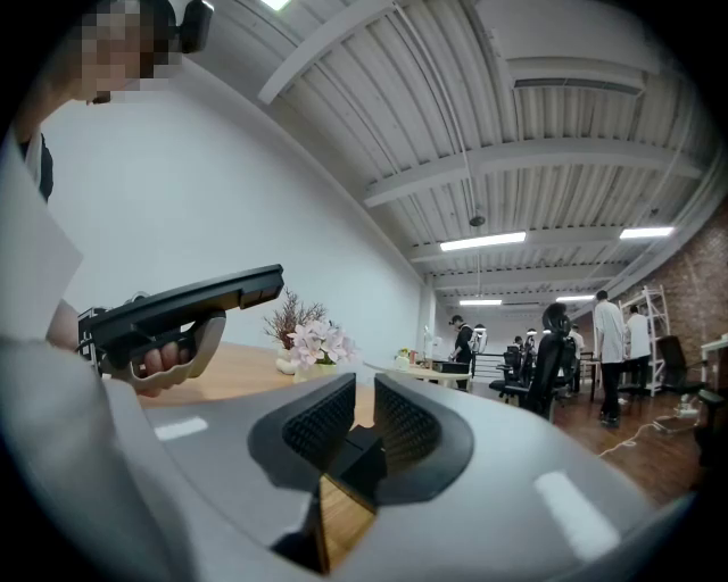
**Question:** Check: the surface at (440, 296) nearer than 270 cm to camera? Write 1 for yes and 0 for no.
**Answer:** 0

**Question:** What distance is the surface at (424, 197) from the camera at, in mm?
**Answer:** 2236 mm

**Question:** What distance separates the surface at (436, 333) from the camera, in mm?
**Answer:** 4462 mm

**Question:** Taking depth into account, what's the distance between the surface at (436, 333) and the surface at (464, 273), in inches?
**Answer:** 70.5 in

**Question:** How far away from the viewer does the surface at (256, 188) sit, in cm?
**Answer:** 113.3 cm

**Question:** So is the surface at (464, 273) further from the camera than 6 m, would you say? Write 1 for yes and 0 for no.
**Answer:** 0

